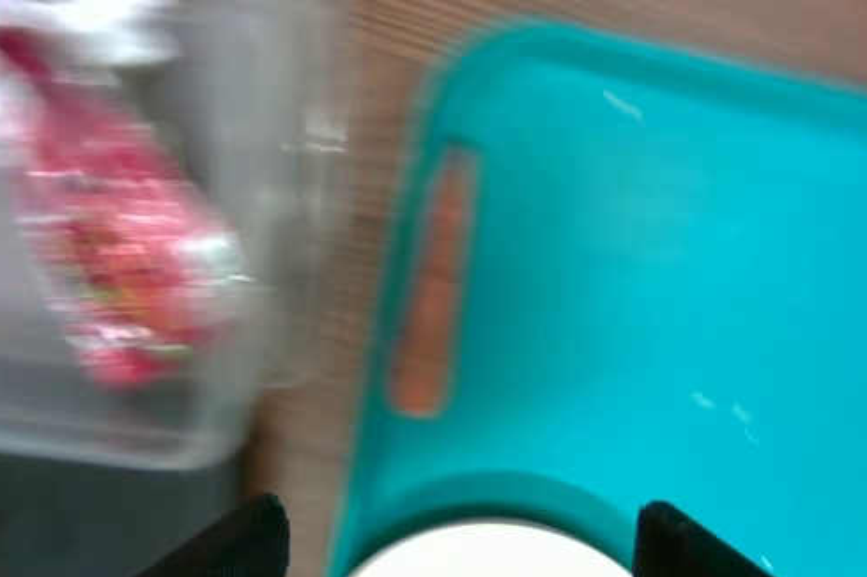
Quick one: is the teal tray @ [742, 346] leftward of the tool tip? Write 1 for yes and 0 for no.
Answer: 0
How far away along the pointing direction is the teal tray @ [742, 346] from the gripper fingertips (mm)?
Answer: 170 mm more.
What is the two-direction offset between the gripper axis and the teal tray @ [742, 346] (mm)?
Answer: Go 133 mm to the right and 59 mm down.
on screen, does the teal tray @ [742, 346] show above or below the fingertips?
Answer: The teal tray @ [742, 346] appears above the fingertips in the picture.
